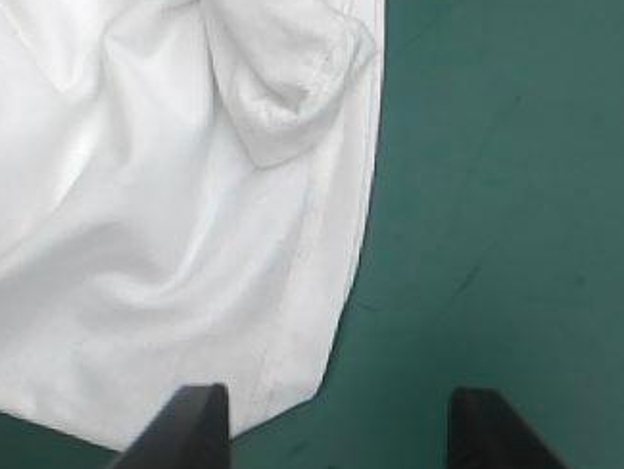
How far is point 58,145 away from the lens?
34.9cm

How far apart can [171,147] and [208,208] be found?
0.088 ft

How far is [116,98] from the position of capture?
13.74 inches

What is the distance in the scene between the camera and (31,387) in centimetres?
33.8

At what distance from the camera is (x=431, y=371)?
323 mm

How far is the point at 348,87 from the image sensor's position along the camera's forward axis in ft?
1.10

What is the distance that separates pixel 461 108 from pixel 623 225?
0.223 ft

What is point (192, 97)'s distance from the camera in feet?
1.13

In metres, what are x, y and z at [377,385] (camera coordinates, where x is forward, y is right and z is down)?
(0.325, 0.022, 0.051)

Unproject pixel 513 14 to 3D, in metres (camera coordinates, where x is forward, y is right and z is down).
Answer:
(0.334, 0.072, -0.078)

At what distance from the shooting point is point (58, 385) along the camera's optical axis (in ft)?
1.11

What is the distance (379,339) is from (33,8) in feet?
0.57

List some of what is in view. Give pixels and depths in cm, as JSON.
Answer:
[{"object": "T-shirt", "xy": [79, 152], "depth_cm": 34.8}]

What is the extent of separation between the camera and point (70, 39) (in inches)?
13.82

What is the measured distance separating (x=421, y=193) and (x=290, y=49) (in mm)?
69
